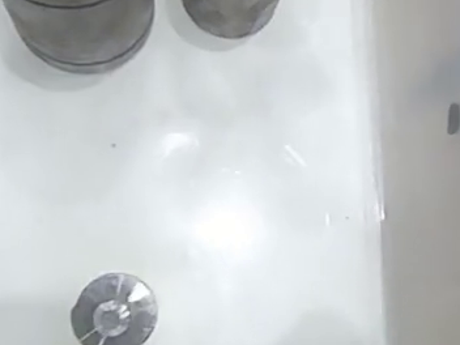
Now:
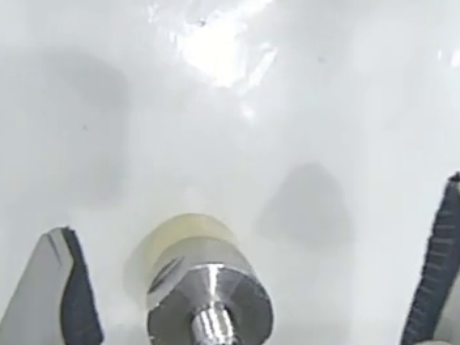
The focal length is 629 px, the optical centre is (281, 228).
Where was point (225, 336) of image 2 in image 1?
[117, 322]
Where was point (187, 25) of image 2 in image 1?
[104, 146]
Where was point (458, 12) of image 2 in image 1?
[290, 119]
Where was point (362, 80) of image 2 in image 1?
[229, 170]
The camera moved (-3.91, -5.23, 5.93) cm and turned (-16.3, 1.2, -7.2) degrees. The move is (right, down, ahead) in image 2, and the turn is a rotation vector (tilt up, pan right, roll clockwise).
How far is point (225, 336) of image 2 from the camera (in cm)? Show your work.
In image 1: (117, 322)
Lens distortion: small
With the camera's turn undone = (117, 322) rotated by (16.3, -1.2, 7.2) degrees = (103, 120)
Shift in y = 120 - 336 = -216 px
Pixels from centre = 120 - 228 = -108 px
Depth = (focal length * move down - pixels from centre * move ahead) / shift = (629 * (-5.23) - (-108) * 5.93) / (-216) = (-3289.67 - (-640.44)) / (-216) = -2649.23 / (-216) = 12.3 cm
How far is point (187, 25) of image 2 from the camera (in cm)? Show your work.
In image 1: (104, 146)
Lens distortion: small
With the camera's turn undone = (104, 146) rotated by (16.3, -1.2, 7.2) degrees = (98, -75)
Shift in y = -75 - 25 = -100 px
Pixels from centre = -75 - 228 = -303 px
Depth = (focal length * move down - pixels from centre * move ahead) / shift = (629 * (-5.23) - (-303) * 5.93) / (-100) = (-3289.67 - (-1796.79)) / (-100) = -1492.88 / (-100) = 14.9 cm
